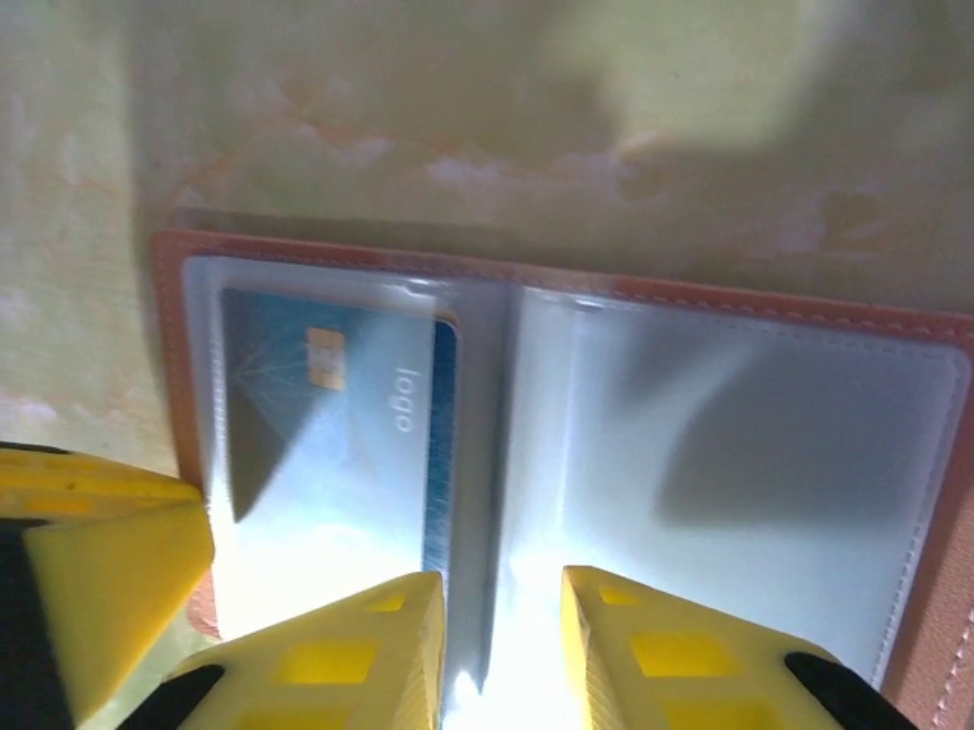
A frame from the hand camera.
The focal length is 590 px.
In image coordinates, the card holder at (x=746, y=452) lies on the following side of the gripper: right.
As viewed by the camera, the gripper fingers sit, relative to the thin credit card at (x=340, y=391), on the right.
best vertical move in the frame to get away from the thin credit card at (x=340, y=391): down
